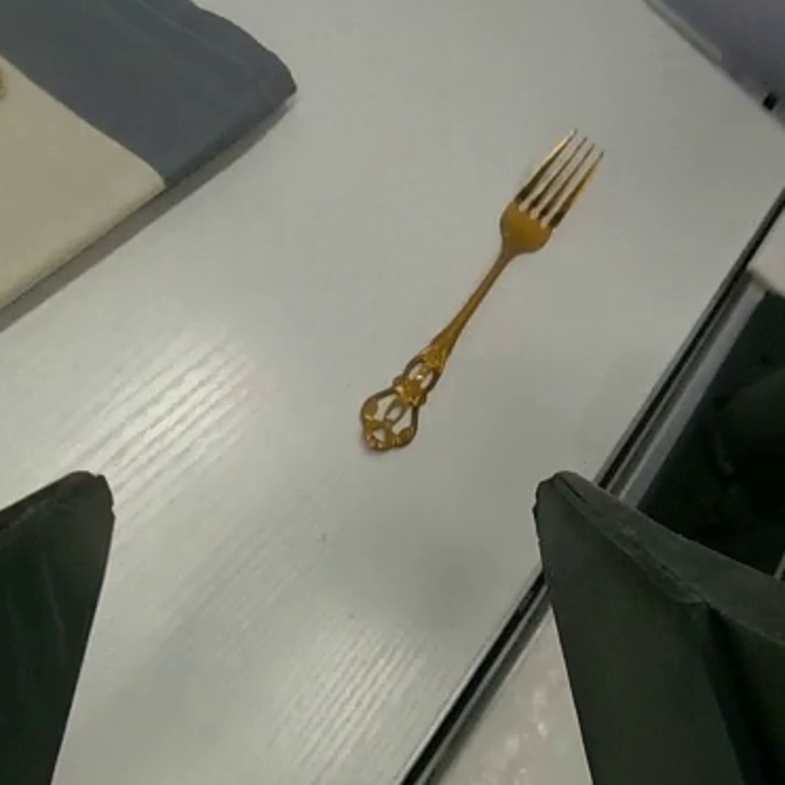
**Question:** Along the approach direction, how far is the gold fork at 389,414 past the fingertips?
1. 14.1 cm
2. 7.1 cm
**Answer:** 1.

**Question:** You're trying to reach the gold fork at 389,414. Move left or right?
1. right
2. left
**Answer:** 1.

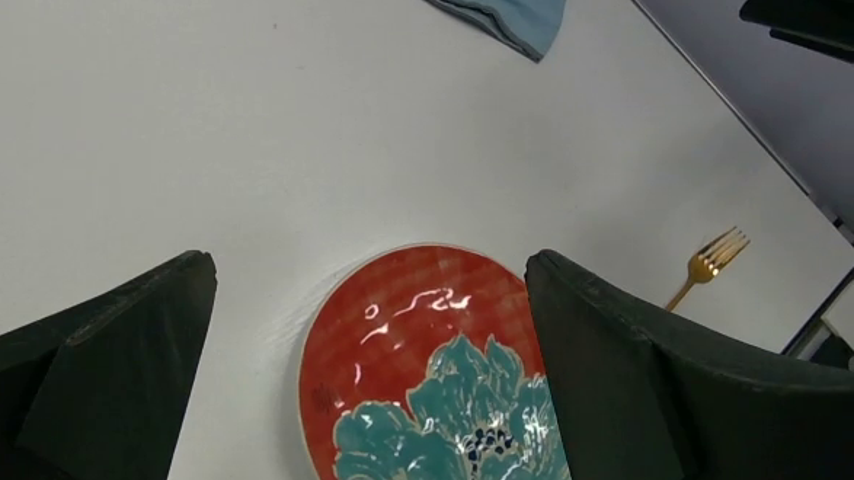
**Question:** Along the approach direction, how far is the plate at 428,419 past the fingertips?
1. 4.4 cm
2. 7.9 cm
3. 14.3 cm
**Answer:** 1.

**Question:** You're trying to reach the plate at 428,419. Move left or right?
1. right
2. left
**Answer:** 1.

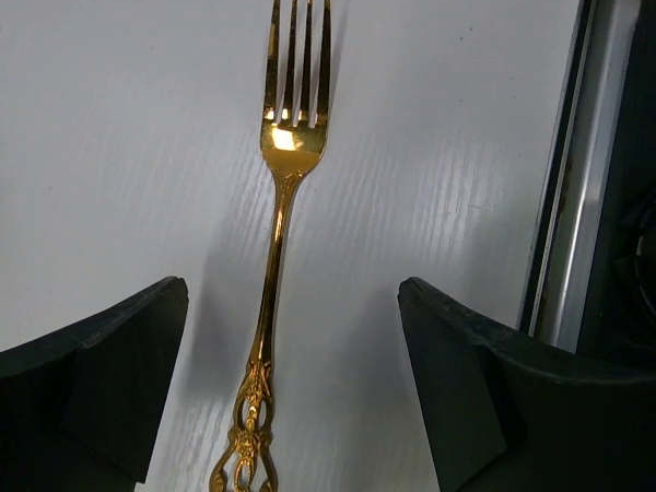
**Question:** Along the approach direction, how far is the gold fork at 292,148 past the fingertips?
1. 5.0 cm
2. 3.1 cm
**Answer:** 1.

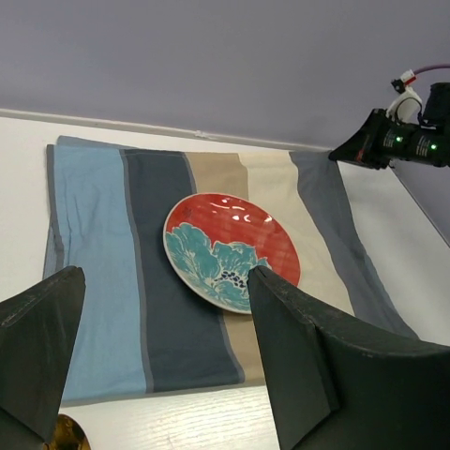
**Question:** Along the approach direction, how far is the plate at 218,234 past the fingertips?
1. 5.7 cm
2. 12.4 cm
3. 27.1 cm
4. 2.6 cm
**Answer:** 3.

